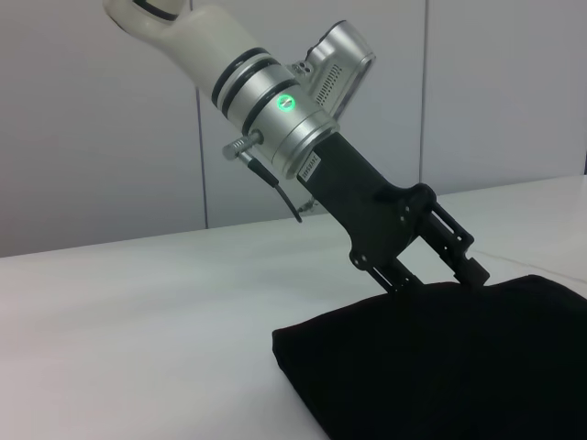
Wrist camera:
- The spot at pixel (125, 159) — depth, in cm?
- 84.6 centimeters.
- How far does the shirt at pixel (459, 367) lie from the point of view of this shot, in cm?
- 38.0 centimeters.
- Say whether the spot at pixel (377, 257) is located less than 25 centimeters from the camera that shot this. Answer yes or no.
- No.
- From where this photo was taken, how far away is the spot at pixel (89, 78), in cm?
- 80.3 centimeters.
